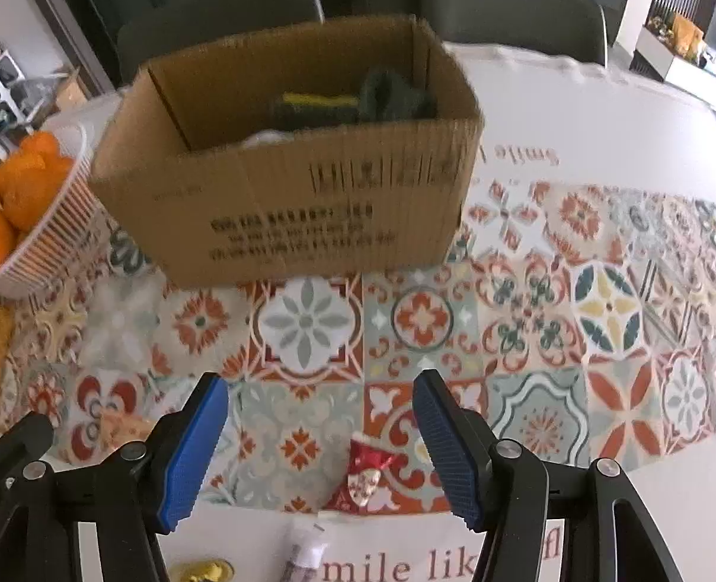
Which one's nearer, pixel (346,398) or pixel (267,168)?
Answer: Pixel (267,168)
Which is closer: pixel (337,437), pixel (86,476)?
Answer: Pixel (86,476)
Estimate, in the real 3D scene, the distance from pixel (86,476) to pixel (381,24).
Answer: Approximately 0.314 metres
